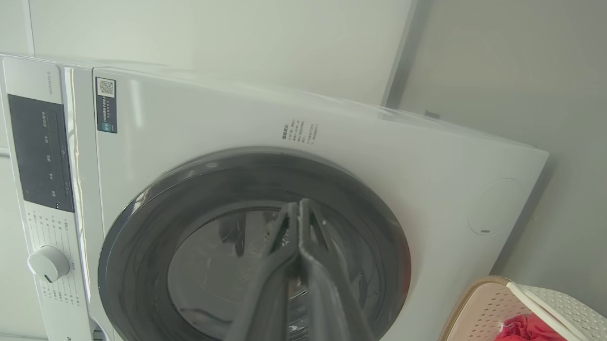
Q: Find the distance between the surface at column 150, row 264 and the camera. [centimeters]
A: 38.1 cm from the camera.
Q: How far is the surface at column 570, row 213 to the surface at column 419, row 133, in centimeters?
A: Just about 28.7 cm.
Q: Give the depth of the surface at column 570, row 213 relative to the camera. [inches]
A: The depth is 17.1 in.
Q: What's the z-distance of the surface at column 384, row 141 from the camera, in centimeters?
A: Close to 40.0 cm.
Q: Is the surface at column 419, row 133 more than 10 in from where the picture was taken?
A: Yes
